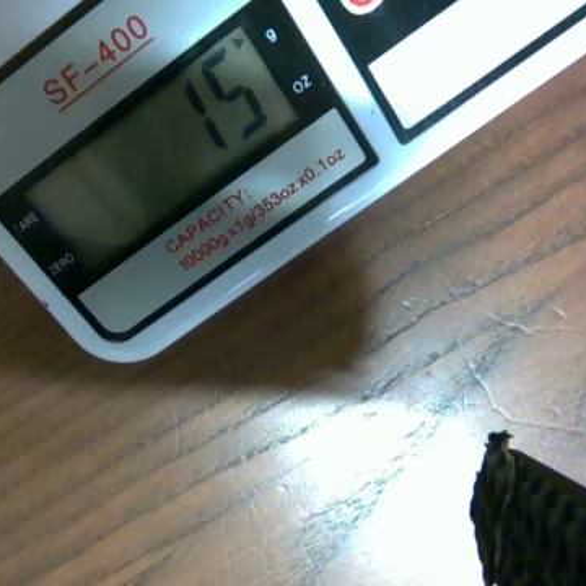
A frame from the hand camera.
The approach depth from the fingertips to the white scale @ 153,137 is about 3.4 cm.
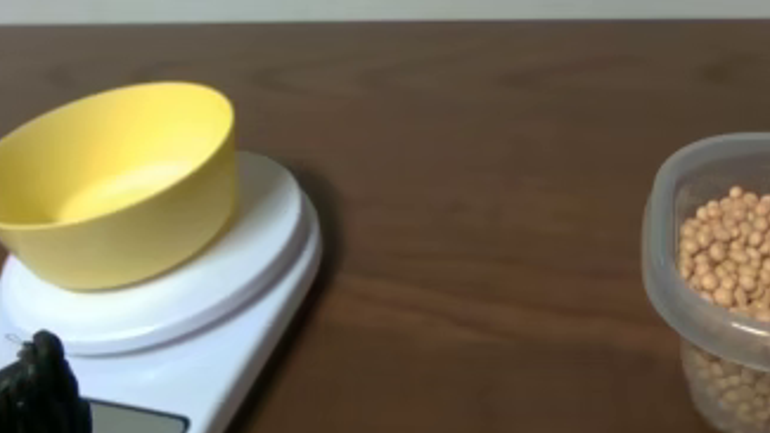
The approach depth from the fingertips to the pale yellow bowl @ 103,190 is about 26.4 cm.
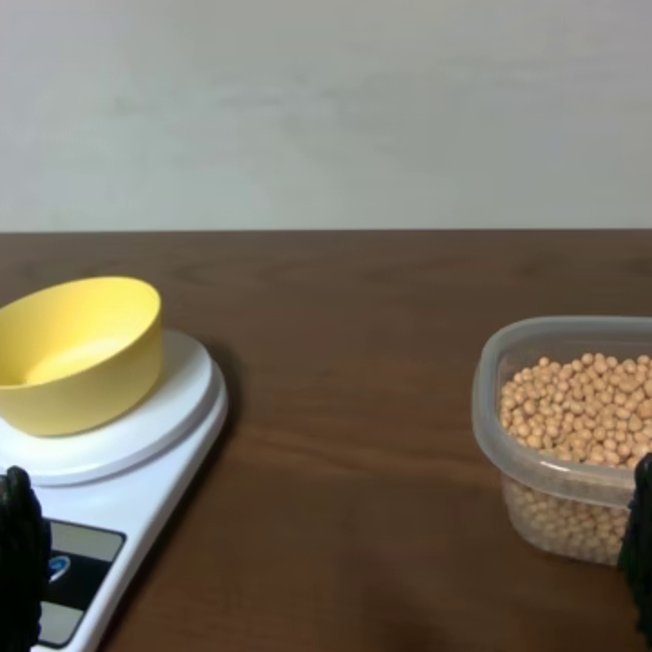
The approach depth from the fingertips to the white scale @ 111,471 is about 17.4 cm.
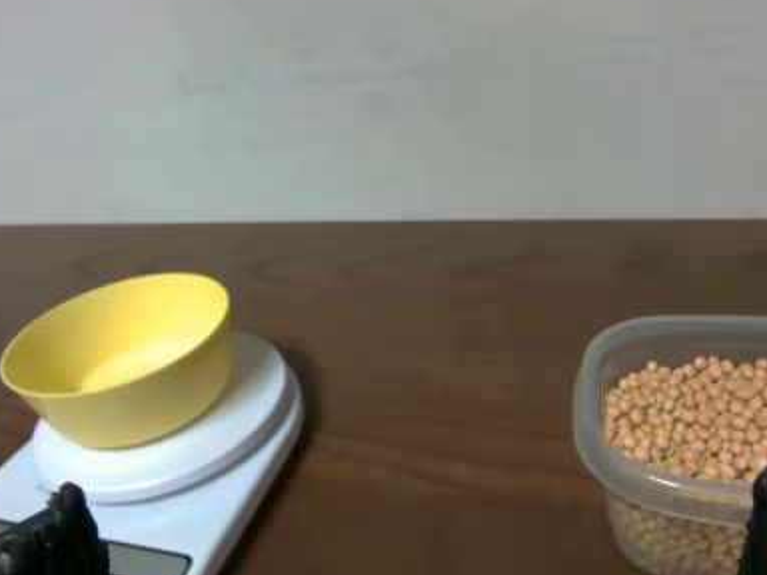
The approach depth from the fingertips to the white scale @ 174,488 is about 17.4 cm.
